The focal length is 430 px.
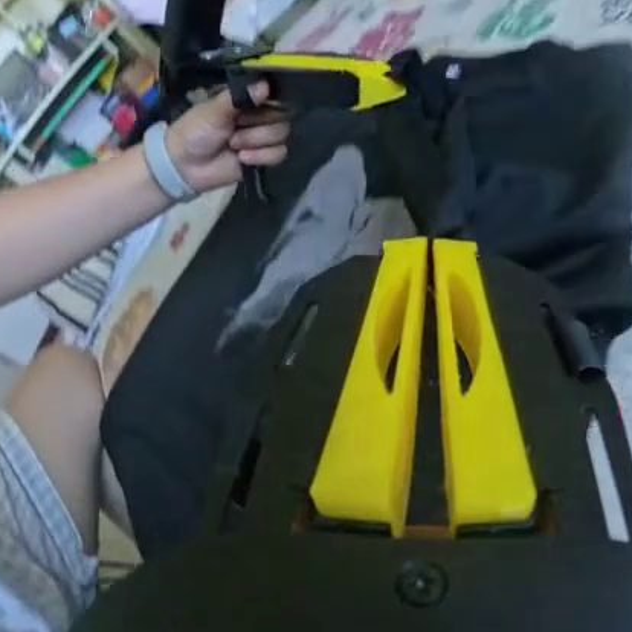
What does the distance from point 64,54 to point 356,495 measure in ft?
10.44

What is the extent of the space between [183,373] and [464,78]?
0.48 metres

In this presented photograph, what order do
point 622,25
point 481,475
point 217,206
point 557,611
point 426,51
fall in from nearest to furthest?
point 557,611 → point 481,475 → point 622,25 → point 426,51 → point 217,206

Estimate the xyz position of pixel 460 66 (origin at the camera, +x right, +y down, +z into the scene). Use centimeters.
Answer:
(15.9, -29.4, 43.2)

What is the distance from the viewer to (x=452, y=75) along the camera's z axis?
0.43 metres

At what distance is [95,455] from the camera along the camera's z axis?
690mm

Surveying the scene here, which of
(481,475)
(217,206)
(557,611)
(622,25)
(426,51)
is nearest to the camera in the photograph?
(557,611)

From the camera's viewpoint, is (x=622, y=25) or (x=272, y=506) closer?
(x=272, y=506)

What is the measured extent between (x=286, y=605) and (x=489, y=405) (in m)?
0.05

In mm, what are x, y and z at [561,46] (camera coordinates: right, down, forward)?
(233, -269, 325)

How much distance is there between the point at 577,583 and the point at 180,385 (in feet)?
1.75

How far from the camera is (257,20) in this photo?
143.4 centimetres

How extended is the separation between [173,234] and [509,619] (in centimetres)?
84.0

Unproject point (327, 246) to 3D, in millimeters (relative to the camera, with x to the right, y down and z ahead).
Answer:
(11, -73, 455)

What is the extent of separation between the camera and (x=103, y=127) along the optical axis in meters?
2.66

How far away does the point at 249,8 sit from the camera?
141.9 cm

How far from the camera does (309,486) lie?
0.07 meters

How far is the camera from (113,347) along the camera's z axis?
772 mm

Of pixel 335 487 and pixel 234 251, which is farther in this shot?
pixel 234 251

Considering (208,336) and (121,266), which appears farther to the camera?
(121,266)

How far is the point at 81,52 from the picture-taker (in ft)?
7.51

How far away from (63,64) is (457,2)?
106.12 inches

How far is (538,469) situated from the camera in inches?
2.41
